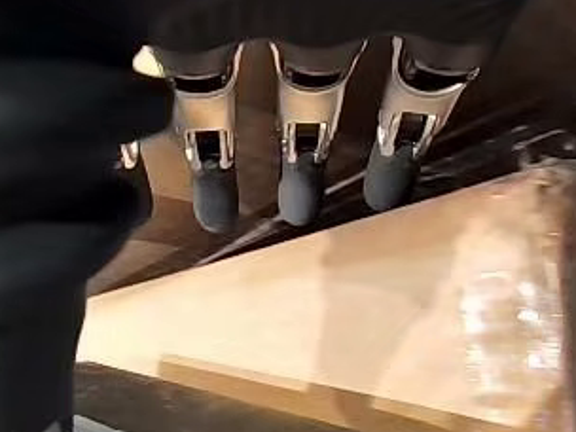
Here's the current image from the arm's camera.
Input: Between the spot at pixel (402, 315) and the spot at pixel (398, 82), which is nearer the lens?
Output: spot at pixel (398, 82)
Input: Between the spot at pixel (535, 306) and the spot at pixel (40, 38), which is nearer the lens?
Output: spot at pixel (40, 38)
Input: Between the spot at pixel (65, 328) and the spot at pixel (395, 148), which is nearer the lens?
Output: spot at pixel (65, 328)
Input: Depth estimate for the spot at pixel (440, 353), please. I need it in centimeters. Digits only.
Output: 14.0
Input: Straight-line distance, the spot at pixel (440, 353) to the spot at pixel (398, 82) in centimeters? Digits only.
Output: 6.2
